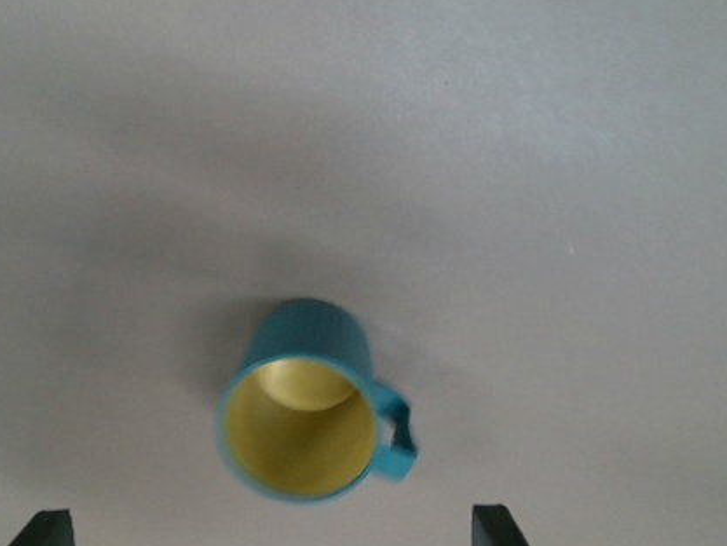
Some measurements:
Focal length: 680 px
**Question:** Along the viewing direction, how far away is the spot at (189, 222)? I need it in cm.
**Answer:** 39.4cm.

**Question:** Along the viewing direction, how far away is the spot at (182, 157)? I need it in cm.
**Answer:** 38.4cm.

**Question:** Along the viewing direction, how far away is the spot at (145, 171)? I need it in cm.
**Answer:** 38.6cm.

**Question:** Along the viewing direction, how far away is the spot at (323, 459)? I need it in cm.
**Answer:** 36.9cm.

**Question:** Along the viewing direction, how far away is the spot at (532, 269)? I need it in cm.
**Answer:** 40.2cm.

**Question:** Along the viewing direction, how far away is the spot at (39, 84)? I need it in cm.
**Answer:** 37.3cm.

